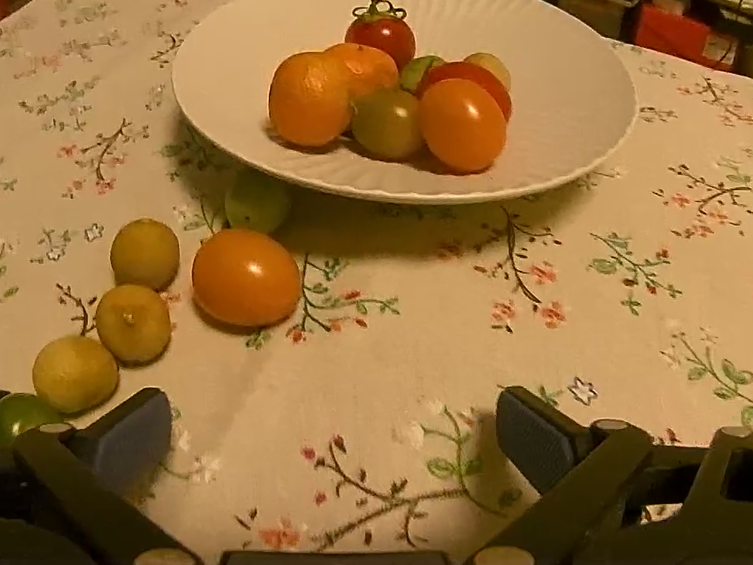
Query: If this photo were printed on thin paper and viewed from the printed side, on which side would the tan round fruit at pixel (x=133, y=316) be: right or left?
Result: Left.
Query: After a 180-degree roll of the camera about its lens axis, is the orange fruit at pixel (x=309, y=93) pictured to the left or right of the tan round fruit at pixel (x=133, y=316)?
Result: Left.
